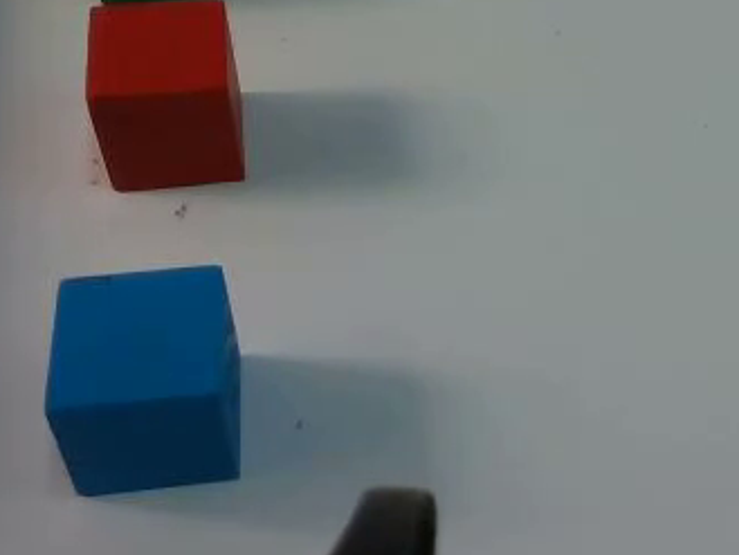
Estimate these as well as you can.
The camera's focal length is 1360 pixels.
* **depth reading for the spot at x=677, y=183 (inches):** 20.2
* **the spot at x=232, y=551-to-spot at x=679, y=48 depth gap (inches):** 5.3
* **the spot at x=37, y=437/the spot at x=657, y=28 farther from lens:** spot at x=657, y=28
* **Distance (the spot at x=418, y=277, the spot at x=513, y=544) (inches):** 4.4
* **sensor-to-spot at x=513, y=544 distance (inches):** 16.6
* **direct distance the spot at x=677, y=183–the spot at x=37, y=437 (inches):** 9.7
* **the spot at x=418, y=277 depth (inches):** 19.4
